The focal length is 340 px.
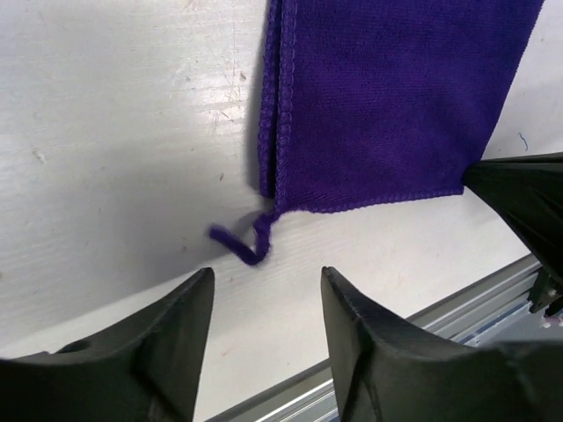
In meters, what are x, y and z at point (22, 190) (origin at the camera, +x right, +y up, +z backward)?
(-0.086, 0.008, -0.110)

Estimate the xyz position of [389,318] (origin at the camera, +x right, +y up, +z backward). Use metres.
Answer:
(0.027, -0.027, -0.090)

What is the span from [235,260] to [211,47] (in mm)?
94

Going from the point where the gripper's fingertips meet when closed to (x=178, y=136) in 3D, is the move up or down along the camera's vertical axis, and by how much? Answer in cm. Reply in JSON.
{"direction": "up", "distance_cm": 5.3}

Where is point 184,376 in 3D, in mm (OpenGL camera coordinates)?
(-31, -50, -104)

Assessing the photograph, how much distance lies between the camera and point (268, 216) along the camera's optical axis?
0.162 meters

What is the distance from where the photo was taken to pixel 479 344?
37.5cm

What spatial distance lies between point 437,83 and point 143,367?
169 millimetres

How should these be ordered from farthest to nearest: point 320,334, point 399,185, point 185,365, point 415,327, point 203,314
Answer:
point 320,334, point 399,185, point 203,314, point 185,365, point 415,327

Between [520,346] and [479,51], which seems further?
[479,51]

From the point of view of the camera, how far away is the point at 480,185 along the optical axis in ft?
0.664

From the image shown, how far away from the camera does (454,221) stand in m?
0.244

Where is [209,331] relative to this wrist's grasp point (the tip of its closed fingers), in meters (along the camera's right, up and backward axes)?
(-0.033, -0.038, -0.032)

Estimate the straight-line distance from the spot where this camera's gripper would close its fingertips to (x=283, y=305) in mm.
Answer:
58

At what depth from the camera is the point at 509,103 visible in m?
0.211

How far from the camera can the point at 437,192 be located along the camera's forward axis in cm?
20.6

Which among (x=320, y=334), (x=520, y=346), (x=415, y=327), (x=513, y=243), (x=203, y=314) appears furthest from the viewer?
(x=513, y=243)

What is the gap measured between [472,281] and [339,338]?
0.812 feet

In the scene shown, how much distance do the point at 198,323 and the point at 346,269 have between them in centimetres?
11.2

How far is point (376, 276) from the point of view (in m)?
0.230

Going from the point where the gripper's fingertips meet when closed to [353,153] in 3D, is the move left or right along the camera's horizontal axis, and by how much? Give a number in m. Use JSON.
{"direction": "right", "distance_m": 0.039}

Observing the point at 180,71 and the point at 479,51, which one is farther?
the point at 479,51

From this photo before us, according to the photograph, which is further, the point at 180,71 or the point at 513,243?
the point at 513,243

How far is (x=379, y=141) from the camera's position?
0.543 feet

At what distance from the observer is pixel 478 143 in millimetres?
201

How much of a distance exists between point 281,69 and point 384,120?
60 mm

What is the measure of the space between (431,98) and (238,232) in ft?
0.376
